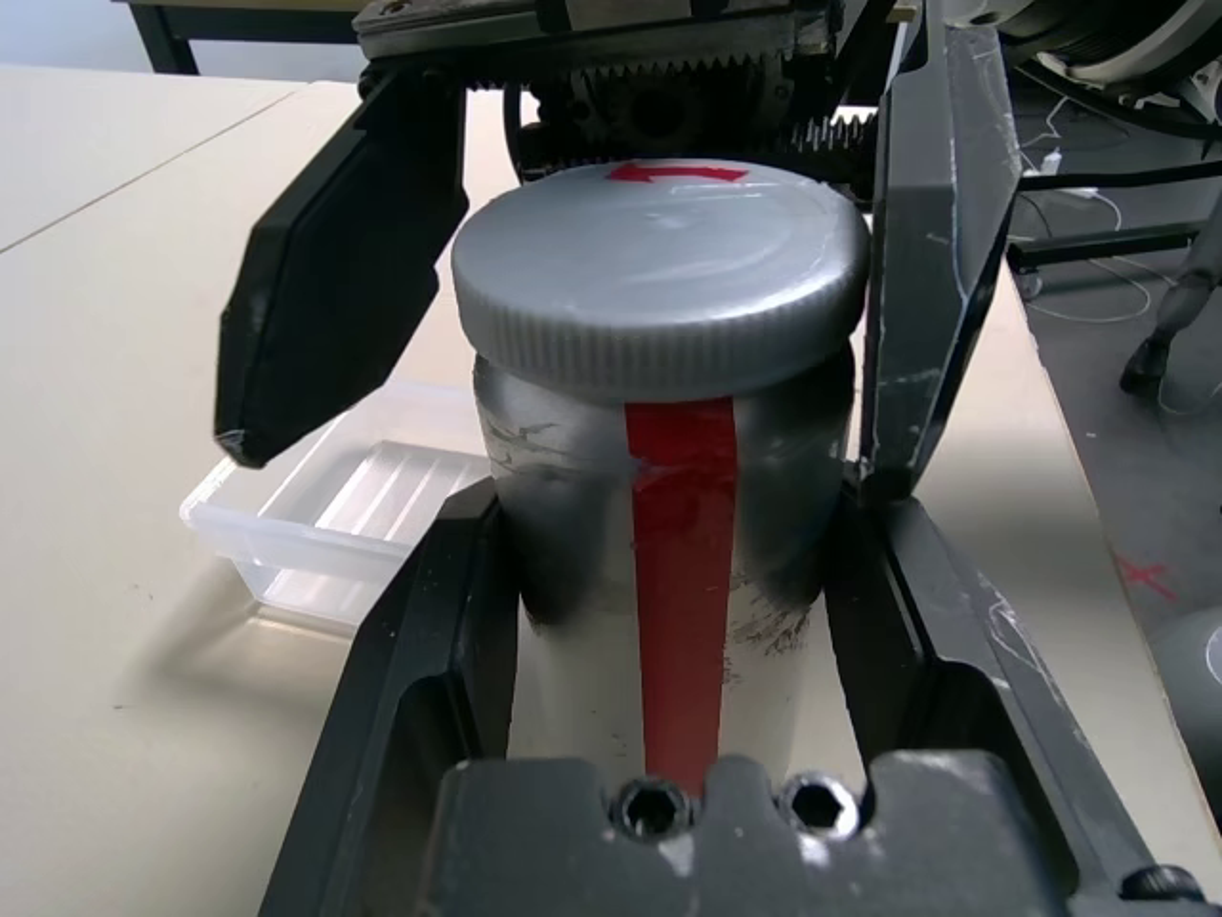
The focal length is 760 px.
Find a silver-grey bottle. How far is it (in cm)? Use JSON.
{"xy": [661, 476], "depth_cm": 8.6}
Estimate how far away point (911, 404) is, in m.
0.09
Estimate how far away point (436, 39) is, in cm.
13.6
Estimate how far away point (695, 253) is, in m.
0.09
